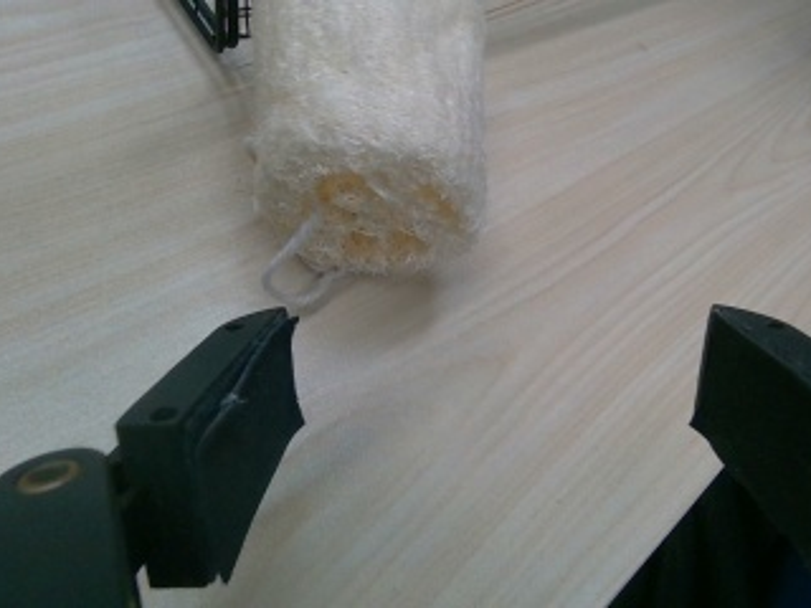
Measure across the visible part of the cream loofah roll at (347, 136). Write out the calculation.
Actual span: about 5.5 cm
Opposite edges: (252, 136), (480, 136)
Apparent span = 480 - 252 = 228 px
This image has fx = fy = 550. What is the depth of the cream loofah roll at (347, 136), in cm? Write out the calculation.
Depth = focal length * actual span / apparent span = 550 * 5.5 / 228 = 13.3 cm
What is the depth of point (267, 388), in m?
0.086
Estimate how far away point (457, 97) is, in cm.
13.6
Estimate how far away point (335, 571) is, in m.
0.133
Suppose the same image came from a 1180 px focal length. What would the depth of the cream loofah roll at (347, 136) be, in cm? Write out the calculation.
Depth = focal length * actual span / apparent span = 1180 * 5.5 / 228 = 28.5 cm
